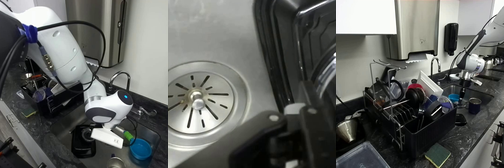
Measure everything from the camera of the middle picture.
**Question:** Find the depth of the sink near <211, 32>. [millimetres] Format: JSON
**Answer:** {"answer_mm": 264}

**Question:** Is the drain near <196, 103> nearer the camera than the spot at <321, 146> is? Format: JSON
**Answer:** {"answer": false}

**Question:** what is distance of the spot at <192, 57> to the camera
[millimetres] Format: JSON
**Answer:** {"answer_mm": 273}

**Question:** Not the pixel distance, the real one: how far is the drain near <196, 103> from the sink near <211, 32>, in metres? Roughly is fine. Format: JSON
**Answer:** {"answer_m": 0.08}

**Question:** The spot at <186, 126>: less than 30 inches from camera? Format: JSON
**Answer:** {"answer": true}

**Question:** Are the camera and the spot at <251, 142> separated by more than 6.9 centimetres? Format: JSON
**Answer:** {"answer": true}

